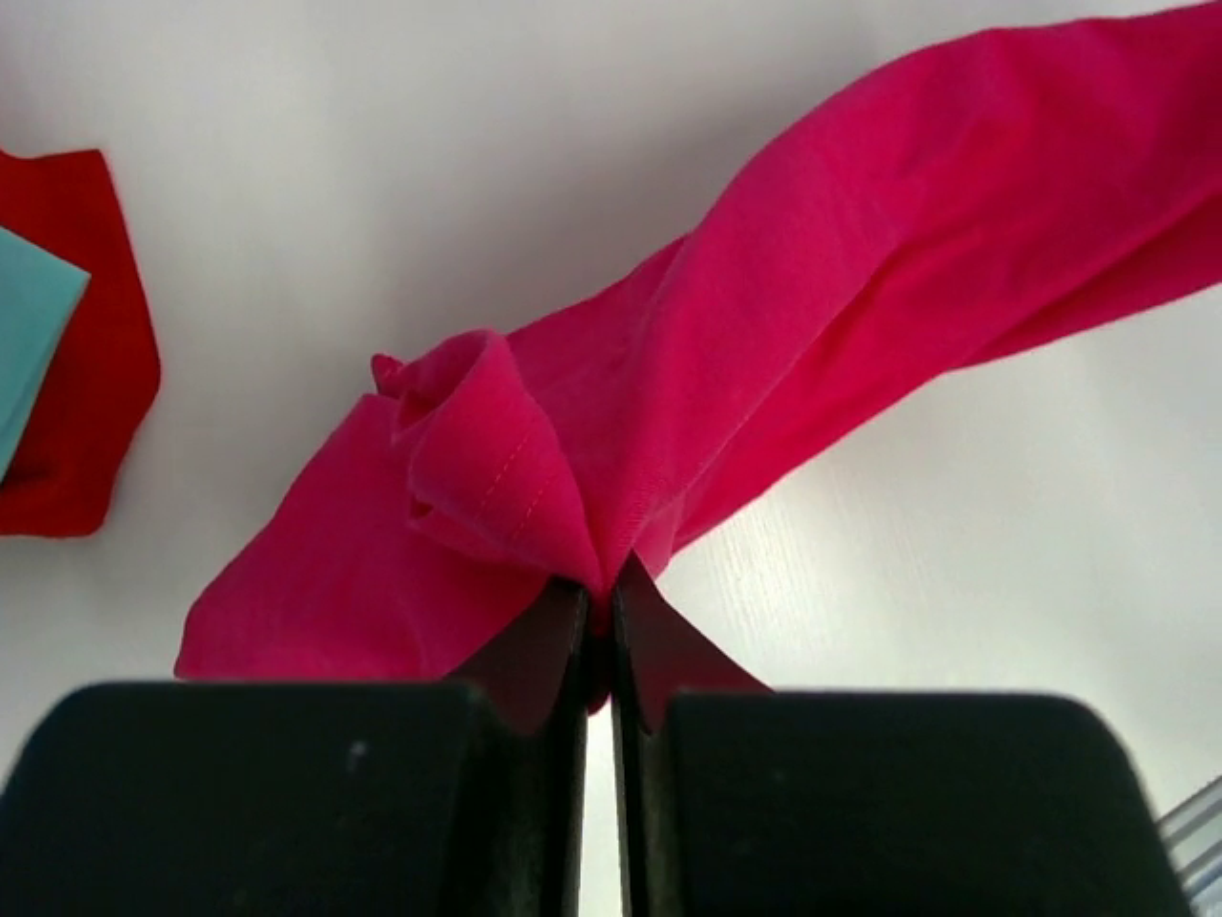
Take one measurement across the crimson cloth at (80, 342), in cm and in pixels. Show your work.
Real span ≈ 15.5 cm
Opposite edges: (80, 151), (80, 533)
Span in pixels = 533 − 151 = 382 px
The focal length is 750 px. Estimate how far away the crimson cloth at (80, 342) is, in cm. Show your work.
Depth = focal length × real span ÷ span in pixels = 750 × 15.5 ÷ 382 = 30.4 cm
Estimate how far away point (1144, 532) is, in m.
0.515
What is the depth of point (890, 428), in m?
0.440
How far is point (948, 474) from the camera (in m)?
0.456
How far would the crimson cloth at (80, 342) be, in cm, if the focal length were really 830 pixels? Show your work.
Depth = focal length × real span ÷ span in pixels = 830 × 15.5 ÷ 382 = 33.7 cm
